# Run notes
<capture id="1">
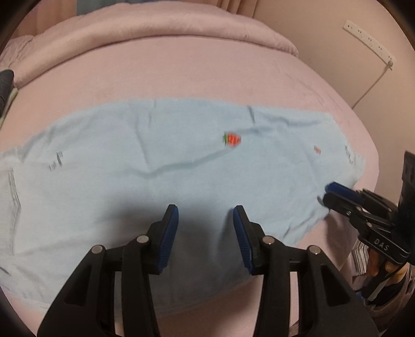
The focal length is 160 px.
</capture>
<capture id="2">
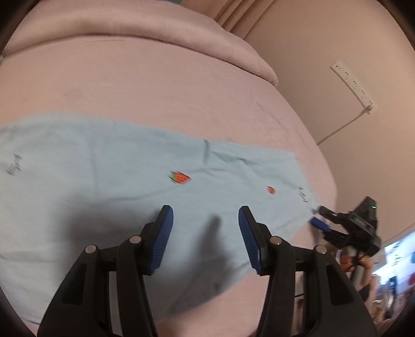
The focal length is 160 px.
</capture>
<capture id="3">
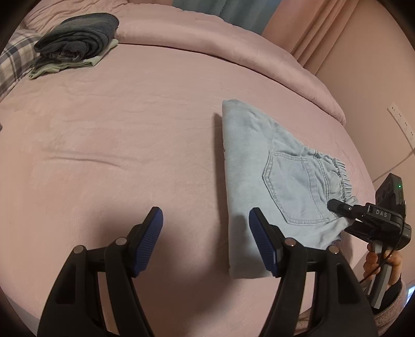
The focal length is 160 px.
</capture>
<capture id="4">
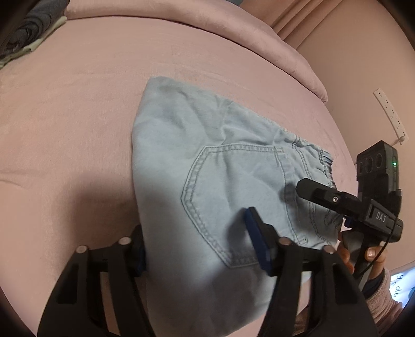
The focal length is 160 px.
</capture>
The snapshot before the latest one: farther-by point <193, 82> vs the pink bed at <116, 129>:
11.6 centimetres
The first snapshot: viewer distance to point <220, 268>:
10.9 centimetres
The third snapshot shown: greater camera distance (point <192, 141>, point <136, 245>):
Point <192, 141>
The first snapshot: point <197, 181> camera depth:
13.7 centimetres
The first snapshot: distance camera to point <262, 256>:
6.9 centimetres
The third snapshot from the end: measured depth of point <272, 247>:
6.8 centimetres
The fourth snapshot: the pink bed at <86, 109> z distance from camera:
12.0 centimetres
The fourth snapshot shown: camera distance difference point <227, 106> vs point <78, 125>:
6.1 centimetres
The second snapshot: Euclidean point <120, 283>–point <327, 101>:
125.7 centimetres
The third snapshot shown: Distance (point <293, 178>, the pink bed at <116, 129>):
22.6 centimetres
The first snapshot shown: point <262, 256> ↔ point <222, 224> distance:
5.7 centimetres
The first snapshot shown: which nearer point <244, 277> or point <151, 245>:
Point <151, 245>
